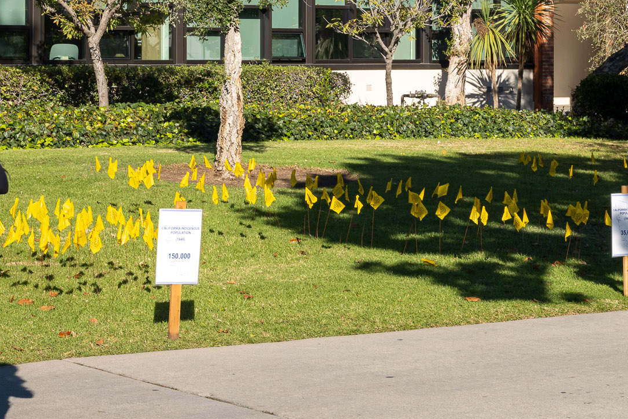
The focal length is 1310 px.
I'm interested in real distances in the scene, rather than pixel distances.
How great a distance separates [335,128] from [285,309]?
13895 mm

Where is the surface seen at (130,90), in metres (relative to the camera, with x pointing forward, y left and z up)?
(25.20, 3.52, 2.29)

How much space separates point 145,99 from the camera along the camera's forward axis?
25308 mm

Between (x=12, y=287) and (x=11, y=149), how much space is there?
10.2 metres

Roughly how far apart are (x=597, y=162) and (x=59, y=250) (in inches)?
439

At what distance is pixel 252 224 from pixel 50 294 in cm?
362

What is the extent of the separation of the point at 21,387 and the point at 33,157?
37.4ft

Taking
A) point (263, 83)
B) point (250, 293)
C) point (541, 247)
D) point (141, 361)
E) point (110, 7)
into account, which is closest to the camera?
point (141, 361)

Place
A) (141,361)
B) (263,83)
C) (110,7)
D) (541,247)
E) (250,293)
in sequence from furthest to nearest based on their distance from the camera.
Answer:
(263,83)
(110,7)
(541,247)
(250,293)
(141,361)

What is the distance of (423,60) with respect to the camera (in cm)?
2940

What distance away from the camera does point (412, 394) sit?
23.9 ft

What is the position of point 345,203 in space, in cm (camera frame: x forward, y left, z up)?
(1493, -36, 7)

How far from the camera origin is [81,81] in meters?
24.5

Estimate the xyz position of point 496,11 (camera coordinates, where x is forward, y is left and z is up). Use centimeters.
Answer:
(3019, -426, 461)

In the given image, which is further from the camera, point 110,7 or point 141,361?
point 110,7

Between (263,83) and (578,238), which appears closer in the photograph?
(578,238)

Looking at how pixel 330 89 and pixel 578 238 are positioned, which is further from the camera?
pixel 330 89

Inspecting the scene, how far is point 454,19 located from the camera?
28.6 meters

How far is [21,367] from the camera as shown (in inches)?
312

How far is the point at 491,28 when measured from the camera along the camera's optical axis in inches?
1163

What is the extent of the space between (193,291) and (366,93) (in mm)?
18868

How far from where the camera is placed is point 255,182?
16.1 meters

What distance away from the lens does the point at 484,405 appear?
701cm
